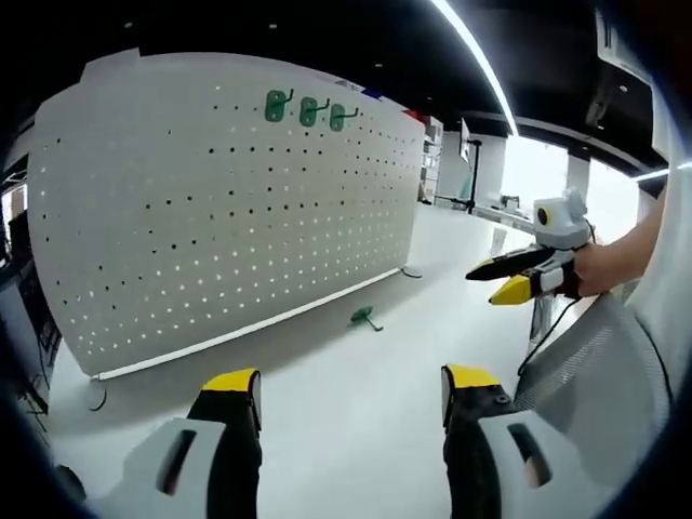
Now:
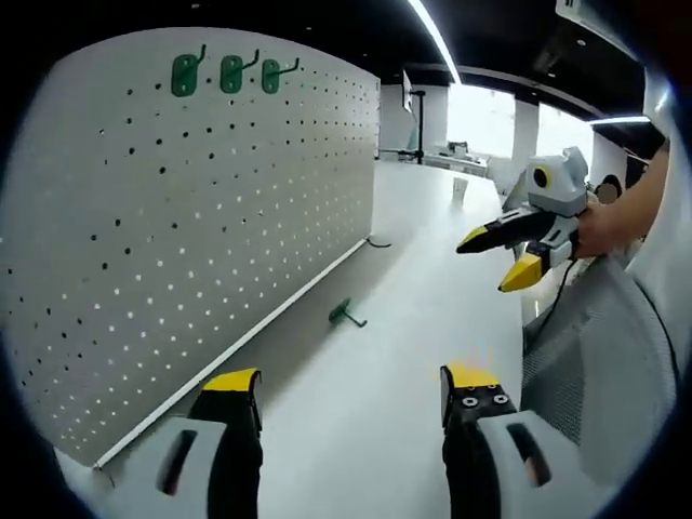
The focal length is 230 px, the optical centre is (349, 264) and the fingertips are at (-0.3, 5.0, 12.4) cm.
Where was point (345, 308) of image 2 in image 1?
[367, 314]
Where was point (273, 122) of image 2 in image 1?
[335, 154]
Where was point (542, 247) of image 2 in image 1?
[533, 271]
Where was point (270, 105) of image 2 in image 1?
[335, 140]
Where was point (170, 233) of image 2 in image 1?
[226, 219]
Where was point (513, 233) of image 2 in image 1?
[517, 266]
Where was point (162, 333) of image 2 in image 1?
[198, 292]
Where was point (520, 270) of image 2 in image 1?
[508, 286]
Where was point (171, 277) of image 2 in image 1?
[217, 251]
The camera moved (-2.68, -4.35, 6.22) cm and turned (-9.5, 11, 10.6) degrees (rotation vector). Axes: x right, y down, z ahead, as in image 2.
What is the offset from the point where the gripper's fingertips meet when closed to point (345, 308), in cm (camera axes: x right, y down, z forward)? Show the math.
Same point in image 1: (367, 314)
Lens distortion: small
Corrected for the turn = (367, 314) rotated by (9.5, -11, -10.6) degrees = (328, 275)
Disparity in y = 275 - 308 = -33 px
Pixels from centre = 275 - 264 = 11 px
Depth = (focal length * move down - pixels from centre * move ahead) / disparity = (230 * (-4.35) - 11 * 6.22) / (-33) = (-1000.5 - 68.42) / (-33) = -1068.92 / (-33) = 32.4 cm
Right of the camera = (x - centre x) * depth / focal length = (345 - 349) * 32.4 / 230 = -0.6 cm
Down from the camera = (y - centre y) * depth / focal length = (308 - 264) * 32.4 / 230 = 6.2 cm
Offset = (right, down, depth) - fingertips = (-0.6, 6.2, 32.4) - (-0.3, 5.0, 12.4) = (-0.3, 1.2, 20.0) cm
If I closed now, would that point be between the fingertips? no
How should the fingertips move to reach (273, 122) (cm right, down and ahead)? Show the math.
Same point in image 1: (335, 154)
Lens distortion: too large to triangulate
Depth: about 21.2 cm
Right of the camera: about -8.6 cm
Down from the camera: about -15.9 cm
Offset = (right, down, depth) - fingertips = (-8.6, -15.9, 21.2) - (-0.3, 5.0, 12.4) = (-8.3, -20.9, 8.8) cm
If I closed now, would that point be between the fingertips? no
